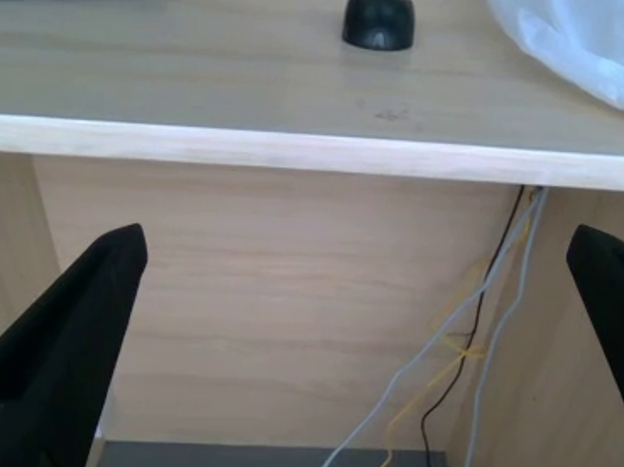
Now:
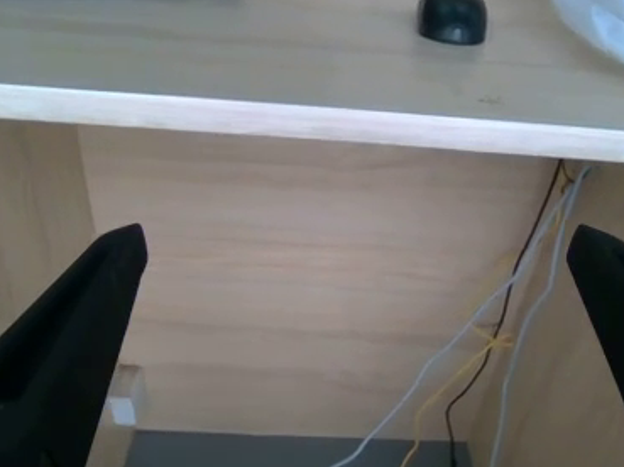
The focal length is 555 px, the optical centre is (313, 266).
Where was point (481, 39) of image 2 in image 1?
[407, 45]
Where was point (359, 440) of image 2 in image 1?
[331, 451]
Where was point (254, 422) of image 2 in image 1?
[226, 432]
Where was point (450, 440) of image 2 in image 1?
[426, 450]
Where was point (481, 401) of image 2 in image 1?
[456, 411]
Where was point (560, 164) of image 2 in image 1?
hidden
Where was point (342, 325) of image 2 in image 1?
[311, 335]
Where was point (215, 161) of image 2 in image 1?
[170, 168]
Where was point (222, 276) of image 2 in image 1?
[184, 286]
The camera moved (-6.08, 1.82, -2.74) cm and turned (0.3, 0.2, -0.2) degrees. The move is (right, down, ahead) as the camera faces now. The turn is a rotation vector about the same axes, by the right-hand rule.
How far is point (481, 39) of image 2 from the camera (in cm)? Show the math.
In image 1: (407, 45)
Lens distortion: small
Without the rotation = (407, 45) rotated by (-0.3, -0.2, 0.2) degrees = (406, 49)
Shift in x = 406 - 481 = -75 px
Pixels from centre = 406 - 313 = 93 px
Depth = (focal length * move right - pixels from centre * move ahead) / shift = (555 * (-6.08) - 93 * (-2.74)) / (-75) = (-3374.4 - (-254.82)) / (-75) = -3119.58 / (-75) = 41.6 cm
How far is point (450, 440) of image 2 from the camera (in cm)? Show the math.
In image 1: (426, 450)
Lens distortion: small
Without the rotation = (426, 450) rotated by (-0.3, -0.2, 0.2) degrees = (424, 453)
Shift in x = 424 - 450 = -26 px
Pixels from centre = 424 - 313 = 111 px
Depth = (focal length * move right - pixels from centre * move ahead) / shift = (555 * (-6.08) - 111 * (-2.74)) / (-26) = (-3374.4 - (-304.14)) / (-26) = -3070.26 / (-26) = 118.1 cm
